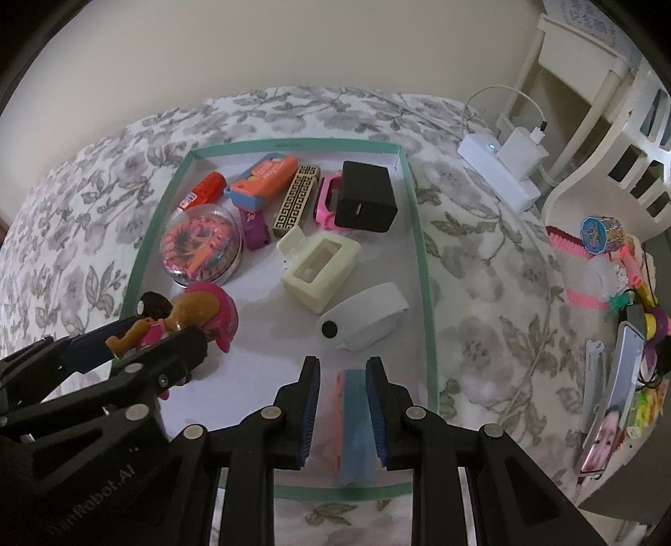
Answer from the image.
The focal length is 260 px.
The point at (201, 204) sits 20.2 centimeters from the camera.
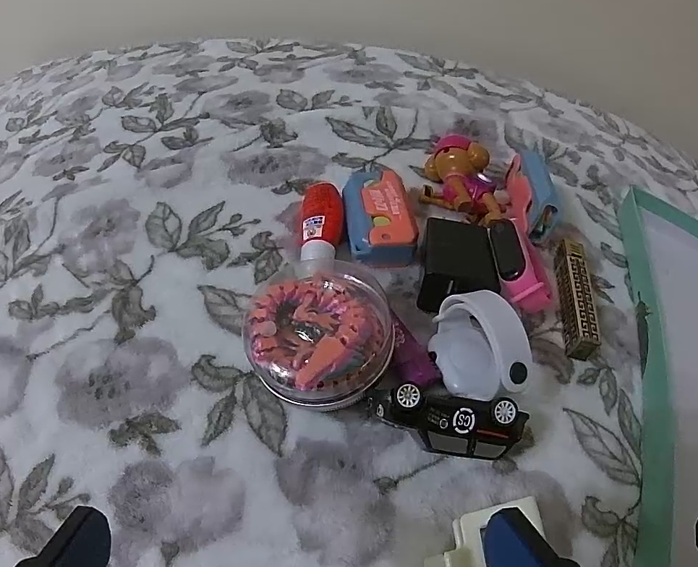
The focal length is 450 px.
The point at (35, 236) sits 27.5 centimeters from the camera.
